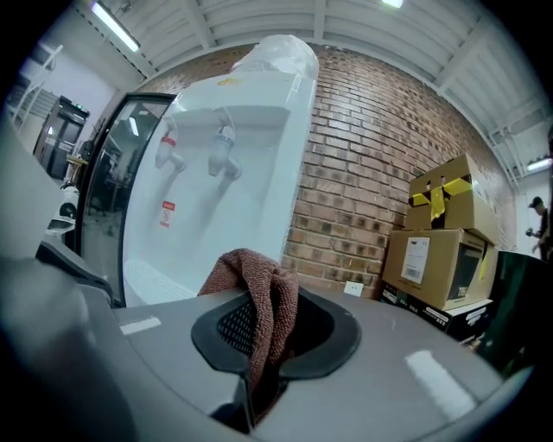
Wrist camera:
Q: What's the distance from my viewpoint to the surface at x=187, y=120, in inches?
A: 7.0 in
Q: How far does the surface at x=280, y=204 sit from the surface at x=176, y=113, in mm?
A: 261 mm
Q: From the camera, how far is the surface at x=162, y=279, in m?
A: 0.161 m
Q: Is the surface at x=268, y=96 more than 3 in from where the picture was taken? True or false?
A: true
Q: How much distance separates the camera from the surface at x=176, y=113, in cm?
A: 16.5 cm
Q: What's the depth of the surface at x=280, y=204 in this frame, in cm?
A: 13.7 cm
